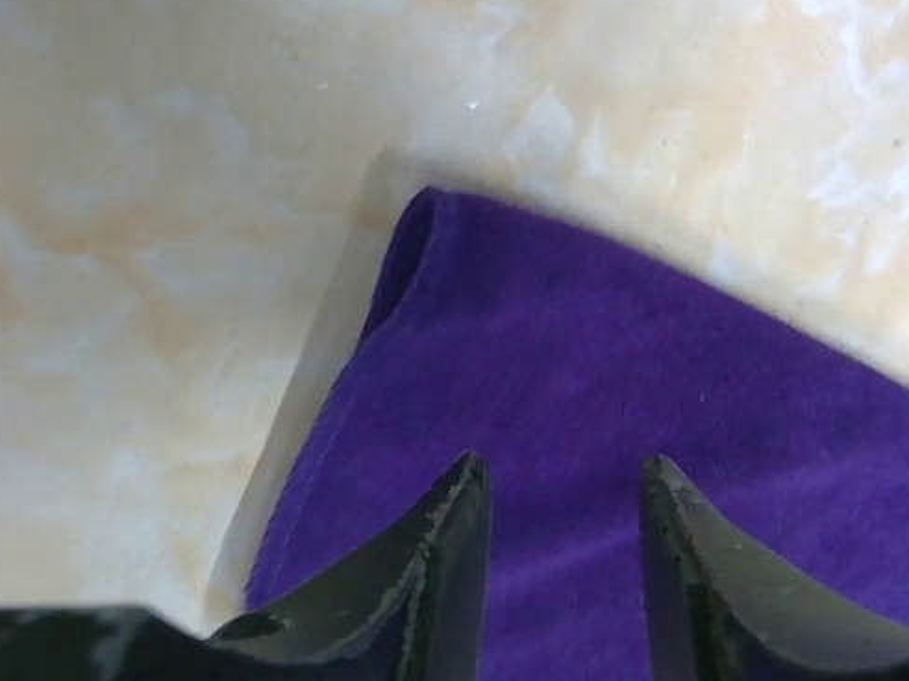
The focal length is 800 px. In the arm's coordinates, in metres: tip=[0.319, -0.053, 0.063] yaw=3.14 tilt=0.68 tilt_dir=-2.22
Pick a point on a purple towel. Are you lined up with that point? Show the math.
Purple towel: at (552, 354)
Going straight down, the gripper lands at: (478, 395)
Error right in the picture: about 0.019 m
Error up in the picture: about 0.008 m
Picture right, in the arm's axes = (cos(yaw), sin(yaw)) = (cos(3.14), sin(3.14)) = (-1.000, 0.002)
Picture up, in the arm's axes = (-sin(yaw), cos(yaw)) = (-0.002, -1.000)
Move = error right * picture right + error up * picture up = 0.019 * (-1.000, 0.002) + 0.008 * (-0.002, -1.000) = (-0.019, -0.008) m
Goal = tip + move = (0.319, -0.053) + (-0.019, -0.008) = (0.300, -0.061) m
Distance to move = sqrt((-0.019)^2 + (-0.008)^2) = 0.021 m
Lined up (within 0.02 m)? 0.021 >= 0.02, so no
